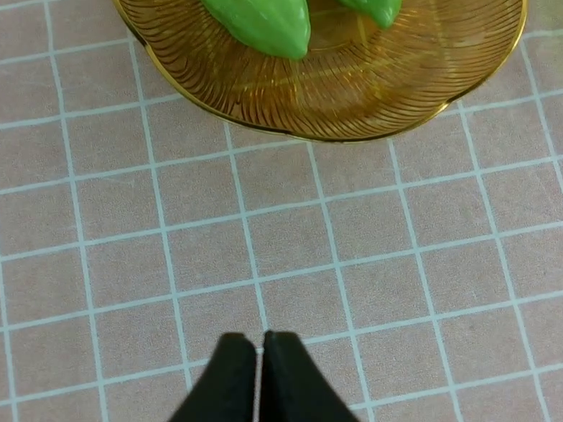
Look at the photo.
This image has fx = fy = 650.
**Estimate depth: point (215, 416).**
84 mm

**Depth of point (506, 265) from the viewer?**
382 mm

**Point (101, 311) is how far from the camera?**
357 mm

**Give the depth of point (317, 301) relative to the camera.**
368 mm

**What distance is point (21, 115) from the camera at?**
379 mm

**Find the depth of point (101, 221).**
369 mm

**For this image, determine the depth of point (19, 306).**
354 mm

